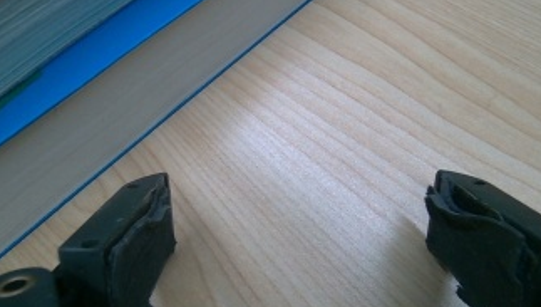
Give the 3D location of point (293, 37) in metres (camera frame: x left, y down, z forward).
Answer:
(-0.009, -0.046, 0.147)

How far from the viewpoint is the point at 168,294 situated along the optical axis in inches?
3.76

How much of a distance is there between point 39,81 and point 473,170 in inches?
4.99

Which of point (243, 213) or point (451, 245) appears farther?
point (243, 213)

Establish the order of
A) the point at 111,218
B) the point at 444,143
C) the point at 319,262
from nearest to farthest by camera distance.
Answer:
the point at 111,218 → the point at 319,262 → the point at 444,143

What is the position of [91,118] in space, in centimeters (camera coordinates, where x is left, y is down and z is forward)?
(4.9, -1.0, 10.0)

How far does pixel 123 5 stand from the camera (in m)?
0.104

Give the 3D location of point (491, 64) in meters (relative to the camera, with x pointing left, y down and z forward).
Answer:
(-0.085, -0.034, 0.140)

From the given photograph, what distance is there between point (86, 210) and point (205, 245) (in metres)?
0.038

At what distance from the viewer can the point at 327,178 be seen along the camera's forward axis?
0.374 ft

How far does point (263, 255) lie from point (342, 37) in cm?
9.3

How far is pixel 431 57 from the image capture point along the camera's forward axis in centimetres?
14.2

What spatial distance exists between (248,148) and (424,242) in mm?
60

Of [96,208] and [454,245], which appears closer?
[454,245]

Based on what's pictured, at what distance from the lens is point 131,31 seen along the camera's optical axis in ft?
0.327

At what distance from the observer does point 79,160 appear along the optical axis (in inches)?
4.14

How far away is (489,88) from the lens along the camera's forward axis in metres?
0.134

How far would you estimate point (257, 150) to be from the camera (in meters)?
0.120

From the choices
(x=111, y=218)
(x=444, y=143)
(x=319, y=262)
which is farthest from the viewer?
(x=444, y=143)

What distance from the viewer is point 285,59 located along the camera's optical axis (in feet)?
0.463

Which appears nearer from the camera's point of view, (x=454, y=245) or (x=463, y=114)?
(x=454, y=245)

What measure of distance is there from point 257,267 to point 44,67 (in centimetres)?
7.6

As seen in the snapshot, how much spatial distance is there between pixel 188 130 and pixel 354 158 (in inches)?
2.20
